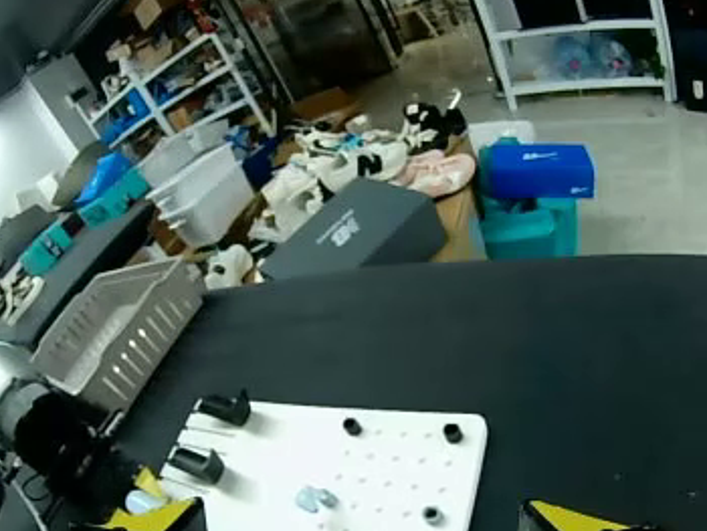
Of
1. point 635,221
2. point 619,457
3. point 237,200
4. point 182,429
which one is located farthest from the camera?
point 237,200

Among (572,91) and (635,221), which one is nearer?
(635,221)

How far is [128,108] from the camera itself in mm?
3976

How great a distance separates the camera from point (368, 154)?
3.333 feet

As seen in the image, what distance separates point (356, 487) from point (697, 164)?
2.24 metres

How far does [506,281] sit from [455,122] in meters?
1.03

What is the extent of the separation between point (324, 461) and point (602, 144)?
2354mm

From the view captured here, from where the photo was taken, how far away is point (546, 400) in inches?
10.57

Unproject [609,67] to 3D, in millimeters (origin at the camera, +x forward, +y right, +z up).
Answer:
(2304, 1675, 1443)

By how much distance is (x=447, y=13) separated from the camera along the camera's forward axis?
498.8 centimetres

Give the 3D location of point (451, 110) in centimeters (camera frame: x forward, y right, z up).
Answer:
(129.4, 30.7, 51.4)

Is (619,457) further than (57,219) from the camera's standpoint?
No

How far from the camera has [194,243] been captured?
1893 mm

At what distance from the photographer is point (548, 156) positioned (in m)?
1.21

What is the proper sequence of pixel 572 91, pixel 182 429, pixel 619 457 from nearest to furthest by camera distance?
1. pixel 619 457
2. pixel 182 429
3. pixel 572 91

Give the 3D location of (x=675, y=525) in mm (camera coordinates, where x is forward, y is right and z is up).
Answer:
(159, 190, -140)

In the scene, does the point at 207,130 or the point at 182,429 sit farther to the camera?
the point at 207,130

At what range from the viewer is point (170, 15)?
3041mm

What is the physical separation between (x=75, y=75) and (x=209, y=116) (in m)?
2.33

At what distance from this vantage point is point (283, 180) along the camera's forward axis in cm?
147.3

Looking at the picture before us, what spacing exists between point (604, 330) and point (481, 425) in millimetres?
130

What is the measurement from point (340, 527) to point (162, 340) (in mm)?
400

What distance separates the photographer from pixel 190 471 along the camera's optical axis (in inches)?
12.47
